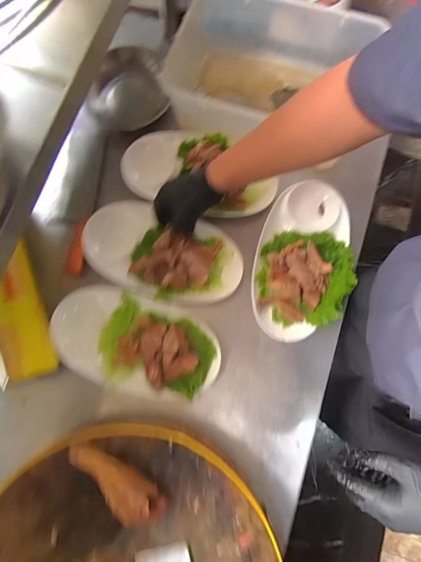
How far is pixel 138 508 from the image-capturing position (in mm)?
437

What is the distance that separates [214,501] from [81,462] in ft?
0.677

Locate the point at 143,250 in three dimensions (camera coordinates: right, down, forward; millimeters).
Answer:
(-128, -59, 610)

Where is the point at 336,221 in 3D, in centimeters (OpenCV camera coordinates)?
(25.3, -11.9, 63.6)

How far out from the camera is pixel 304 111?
14.68 inches

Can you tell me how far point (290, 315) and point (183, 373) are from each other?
220 mm

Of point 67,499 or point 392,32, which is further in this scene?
point 67,499

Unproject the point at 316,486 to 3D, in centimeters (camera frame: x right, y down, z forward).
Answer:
(41.7, 80.5, 124.7)

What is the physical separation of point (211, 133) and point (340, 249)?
34.2cm

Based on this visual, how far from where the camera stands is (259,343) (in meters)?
0.593

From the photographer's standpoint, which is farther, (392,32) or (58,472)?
(58,472)

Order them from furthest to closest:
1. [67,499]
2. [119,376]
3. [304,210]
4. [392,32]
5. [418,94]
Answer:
[304,210], [119,376], [67,499], [392,32], [418,94]

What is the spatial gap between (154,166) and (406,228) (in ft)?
4.234

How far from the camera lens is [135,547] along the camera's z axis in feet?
1.508

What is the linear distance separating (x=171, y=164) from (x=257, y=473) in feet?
2.028

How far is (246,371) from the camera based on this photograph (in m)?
0.584

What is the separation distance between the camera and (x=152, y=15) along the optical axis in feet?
2.418

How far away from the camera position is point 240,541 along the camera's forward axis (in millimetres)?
467

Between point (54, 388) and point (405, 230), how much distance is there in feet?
4.956

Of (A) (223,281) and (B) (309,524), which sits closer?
(A) (223,281)

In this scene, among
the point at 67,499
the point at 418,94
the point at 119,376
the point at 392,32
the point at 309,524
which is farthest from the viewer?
the point at 309,524

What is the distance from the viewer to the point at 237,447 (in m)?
0.584

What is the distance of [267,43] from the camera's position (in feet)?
2.274
